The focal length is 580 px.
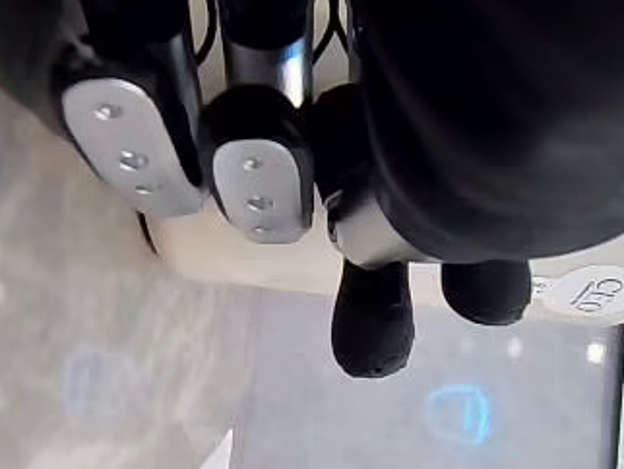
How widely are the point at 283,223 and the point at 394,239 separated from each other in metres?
0.03

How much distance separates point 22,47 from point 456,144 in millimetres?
55

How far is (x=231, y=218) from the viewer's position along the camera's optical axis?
0.365ft

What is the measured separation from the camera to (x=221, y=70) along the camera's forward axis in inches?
5.05

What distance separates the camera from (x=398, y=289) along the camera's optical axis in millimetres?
116

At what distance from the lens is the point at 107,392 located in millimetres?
119

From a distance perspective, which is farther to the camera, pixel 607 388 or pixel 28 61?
pixel 607 388

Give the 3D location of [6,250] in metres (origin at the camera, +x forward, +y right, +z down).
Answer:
(0.077, -0.039, 0.002)

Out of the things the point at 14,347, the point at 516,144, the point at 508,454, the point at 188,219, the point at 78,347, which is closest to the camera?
the point at 516,144

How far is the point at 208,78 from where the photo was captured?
0.431ft

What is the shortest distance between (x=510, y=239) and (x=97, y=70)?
2.56 inches

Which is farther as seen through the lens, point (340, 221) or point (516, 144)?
point (340, 221)

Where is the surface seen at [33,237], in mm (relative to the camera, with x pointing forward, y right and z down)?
(84, -38, 1)

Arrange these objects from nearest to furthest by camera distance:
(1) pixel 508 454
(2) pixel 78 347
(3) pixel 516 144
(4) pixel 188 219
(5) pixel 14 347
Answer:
(3) pixel 516 144 → (5) pixel 14 347 → (2) pixel 78 347 → (4) pixel 188 219 → (1) pixel 508 454

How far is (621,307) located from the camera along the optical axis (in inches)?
6.19

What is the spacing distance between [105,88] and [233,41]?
2.5cm

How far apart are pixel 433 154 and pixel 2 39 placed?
0.170 ft

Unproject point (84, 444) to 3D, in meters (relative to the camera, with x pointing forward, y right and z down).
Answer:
(0.110, -0.042, 0.039)

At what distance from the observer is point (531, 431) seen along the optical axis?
418 mm

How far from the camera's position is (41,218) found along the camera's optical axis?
0.09m

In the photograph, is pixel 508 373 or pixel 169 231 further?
pixel 508 373

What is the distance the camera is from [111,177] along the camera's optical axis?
0.11m
